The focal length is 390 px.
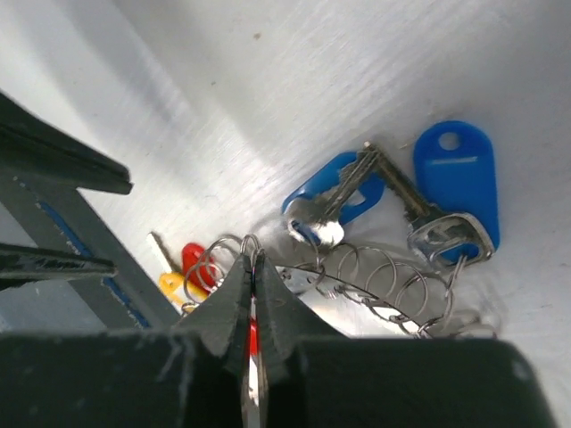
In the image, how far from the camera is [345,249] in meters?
0.152

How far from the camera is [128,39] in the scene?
15.6 cm

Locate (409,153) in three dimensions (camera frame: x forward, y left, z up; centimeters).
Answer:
(12.5, -3.9, 1.9)

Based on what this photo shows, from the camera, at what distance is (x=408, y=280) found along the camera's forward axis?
14.5 centimetres

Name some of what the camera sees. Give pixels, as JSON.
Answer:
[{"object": "keyring", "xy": [378, 276]}]

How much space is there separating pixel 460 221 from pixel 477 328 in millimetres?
46

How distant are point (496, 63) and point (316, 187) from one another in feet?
0.216

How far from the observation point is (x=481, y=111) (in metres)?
0.110

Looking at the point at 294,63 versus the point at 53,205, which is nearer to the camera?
the point at 294,63

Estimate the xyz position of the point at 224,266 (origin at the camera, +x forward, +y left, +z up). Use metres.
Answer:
(0.200, 0.032, -0.027)

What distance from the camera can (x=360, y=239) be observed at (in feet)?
0.487

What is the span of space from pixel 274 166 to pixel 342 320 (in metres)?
0.076

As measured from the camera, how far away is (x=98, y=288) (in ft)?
1.000

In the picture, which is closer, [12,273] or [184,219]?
[12,273]

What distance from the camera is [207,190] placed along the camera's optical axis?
0.585 ft

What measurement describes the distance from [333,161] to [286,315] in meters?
0.066

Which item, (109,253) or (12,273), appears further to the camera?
(109,253)

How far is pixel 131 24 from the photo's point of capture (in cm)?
15.1
